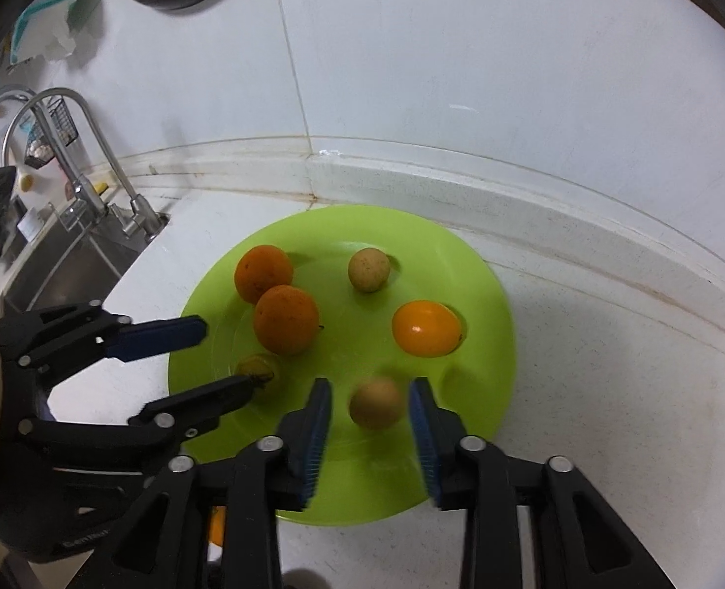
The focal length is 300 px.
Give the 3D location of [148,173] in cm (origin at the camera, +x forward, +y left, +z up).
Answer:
(36.8, 34.2, 19.7)

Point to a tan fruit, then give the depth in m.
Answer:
(376, 402), 0.125 m

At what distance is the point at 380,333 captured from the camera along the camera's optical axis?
18.1 cm

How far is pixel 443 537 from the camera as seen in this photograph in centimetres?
11.1

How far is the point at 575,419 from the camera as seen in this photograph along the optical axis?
0.134m

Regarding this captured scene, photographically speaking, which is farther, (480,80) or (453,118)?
(453,118)

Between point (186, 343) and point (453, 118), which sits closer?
point (186, 343)

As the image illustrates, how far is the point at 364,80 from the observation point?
181 millimetres

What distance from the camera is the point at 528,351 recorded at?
166mm

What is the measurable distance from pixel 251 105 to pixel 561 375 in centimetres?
33.1

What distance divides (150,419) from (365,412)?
3.53 inches

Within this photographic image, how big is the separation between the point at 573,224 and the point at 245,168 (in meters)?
0.311

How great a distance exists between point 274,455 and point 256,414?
0.099 meters

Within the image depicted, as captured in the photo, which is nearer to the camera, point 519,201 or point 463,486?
point 463,486

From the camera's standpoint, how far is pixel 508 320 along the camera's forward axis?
157mm

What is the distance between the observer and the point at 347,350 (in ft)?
0.579

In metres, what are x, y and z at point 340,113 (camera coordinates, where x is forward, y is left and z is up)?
(0.211, 0.019, 0.145)

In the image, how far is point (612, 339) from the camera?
0.159 m
